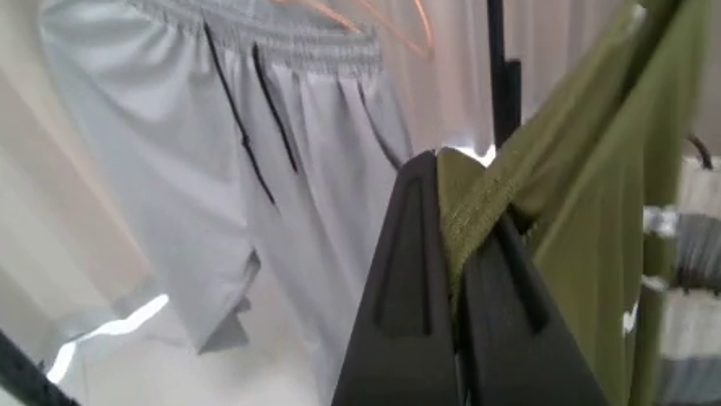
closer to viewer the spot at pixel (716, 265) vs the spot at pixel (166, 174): The spot at pixel (166, 174).
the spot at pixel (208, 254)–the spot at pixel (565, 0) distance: 53.9 inches.
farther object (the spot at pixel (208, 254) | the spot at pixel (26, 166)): The spot at pixel (26, 166).
